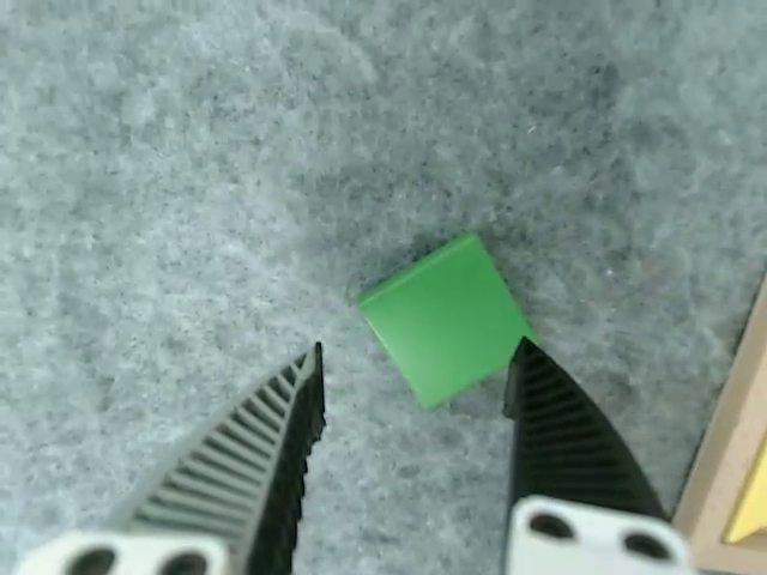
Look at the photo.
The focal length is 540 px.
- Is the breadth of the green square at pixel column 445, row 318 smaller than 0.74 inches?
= no
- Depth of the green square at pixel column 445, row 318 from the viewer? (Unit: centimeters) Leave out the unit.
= 14.0
